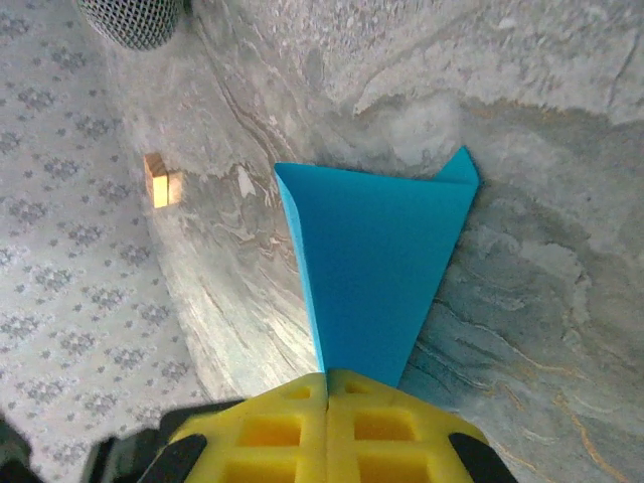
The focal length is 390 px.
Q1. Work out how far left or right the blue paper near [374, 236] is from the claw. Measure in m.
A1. right by 0.013 m

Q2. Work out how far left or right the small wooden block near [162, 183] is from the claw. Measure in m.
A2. left by 0.161 m

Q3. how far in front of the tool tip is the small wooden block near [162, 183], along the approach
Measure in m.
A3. ~0.310 m

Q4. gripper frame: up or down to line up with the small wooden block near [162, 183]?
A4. down

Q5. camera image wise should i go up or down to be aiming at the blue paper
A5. up

